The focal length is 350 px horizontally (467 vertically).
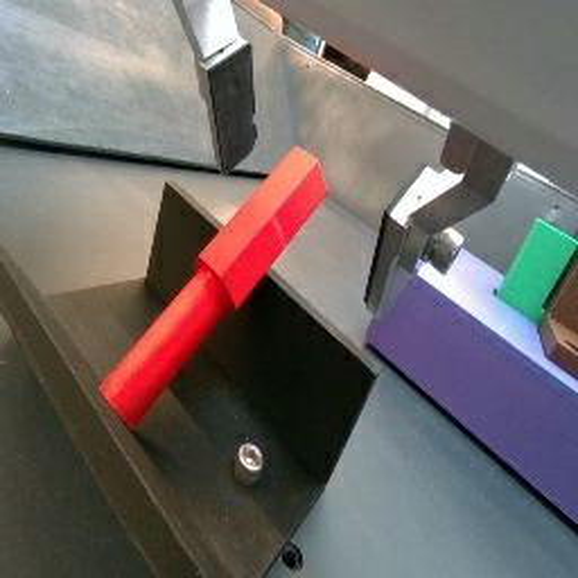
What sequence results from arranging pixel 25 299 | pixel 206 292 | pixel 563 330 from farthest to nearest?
pixel 563 330 → pixel 206 292 → pixel 25 299

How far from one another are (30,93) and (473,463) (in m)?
0.353

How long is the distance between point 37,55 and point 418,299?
310mm

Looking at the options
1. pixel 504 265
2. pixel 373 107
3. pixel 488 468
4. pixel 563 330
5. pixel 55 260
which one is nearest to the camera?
pixel 55 260

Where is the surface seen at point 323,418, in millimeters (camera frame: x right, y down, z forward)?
(16, 38, 136)

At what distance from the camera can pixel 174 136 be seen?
1.197ft

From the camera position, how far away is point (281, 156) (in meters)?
0.536

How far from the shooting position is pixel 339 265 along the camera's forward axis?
365mm

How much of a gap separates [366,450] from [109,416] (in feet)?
0.421

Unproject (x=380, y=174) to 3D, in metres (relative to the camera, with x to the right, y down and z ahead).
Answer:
(0.151, -0.132, 0.543)

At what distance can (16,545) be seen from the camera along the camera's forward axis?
0.295 feet

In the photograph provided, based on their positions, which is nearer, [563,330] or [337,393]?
[337,393]

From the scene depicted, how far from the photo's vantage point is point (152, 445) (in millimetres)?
118

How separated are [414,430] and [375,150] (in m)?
0.411

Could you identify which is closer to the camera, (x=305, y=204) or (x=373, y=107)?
(x=305, y=204)

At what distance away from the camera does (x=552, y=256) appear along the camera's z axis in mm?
271

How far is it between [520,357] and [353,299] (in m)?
0.135

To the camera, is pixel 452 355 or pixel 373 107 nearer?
pixel 452 355

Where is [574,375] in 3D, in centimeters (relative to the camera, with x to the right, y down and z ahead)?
(17.6, 4.0, 21.1)

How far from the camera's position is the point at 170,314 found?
119 mm

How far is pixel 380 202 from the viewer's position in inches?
21.45

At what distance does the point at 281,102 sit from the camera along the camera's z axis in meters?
0.568

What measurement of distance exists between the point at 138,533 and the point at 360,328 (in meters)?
0.225
